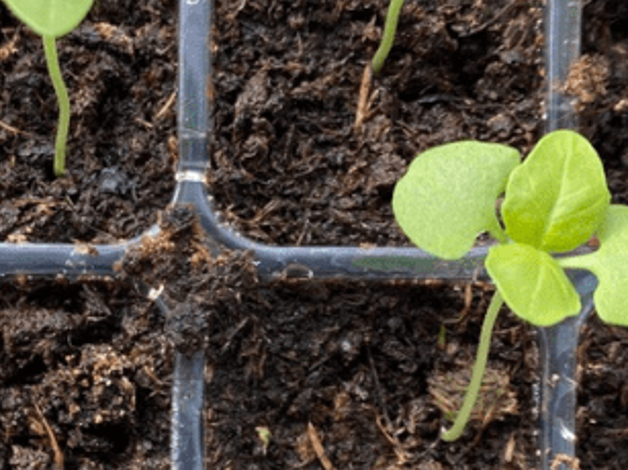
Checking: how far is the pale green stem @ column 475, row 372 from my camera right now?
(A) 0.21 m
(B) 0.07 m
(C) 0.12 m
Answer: A
